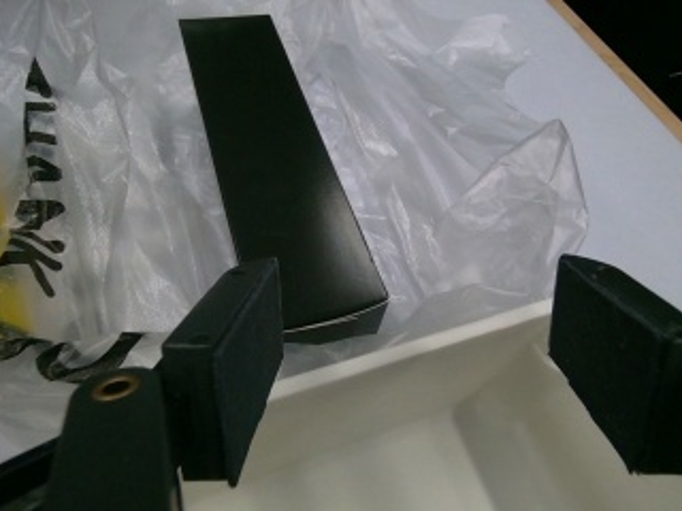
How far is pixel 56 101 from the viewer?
217mm

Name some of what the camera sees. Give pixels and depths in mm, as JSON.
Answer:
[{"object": "long black box", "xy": [280, 182], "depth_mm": 192}]

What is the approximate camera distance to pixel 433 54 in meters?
0.295

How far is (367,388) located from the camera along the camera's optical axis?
0.141 m

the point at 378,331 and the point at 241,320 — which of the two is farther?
the point at 378,331

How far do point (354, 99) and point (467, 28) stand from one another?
8.9 cm

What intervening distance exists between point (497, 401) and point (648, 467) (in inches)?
5.37

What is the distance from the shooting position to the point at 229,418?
0.071 m

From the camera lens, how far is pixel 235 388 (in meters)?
0.073

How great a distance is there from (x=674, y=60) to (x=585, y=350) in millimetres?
1893

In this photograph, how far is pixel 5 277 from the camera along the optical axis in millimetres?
176

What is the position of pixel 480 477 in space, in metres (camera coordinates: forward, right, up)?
(0.189, 0.059, -0.093)

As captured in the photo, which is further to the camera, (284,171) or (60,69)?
(60,69)

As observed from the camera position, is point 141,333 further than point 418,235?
No

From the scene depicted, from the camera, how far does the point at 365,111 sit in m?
0.290

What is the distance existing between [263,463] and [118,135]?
155 millimetres

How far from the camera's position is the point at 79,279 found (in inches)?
7.78

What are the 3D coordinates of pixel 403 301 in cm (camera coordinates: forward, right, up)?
(22.5, 3.1, -2.2)
